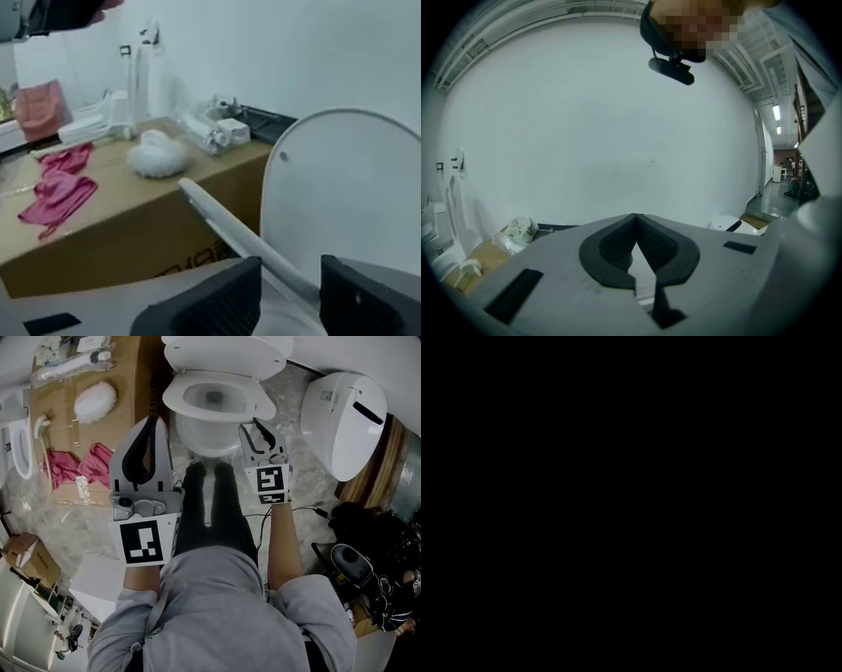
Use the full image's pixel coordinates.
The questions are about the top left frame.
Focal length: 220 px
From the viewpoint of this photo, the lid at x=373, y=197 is 223 mm away.
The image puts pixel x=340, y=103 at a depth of 429 mm.
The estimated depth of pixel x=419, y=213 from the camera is 169 mm.
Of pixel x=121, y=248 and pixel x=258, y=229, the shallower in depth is pixel x=121, y=248.
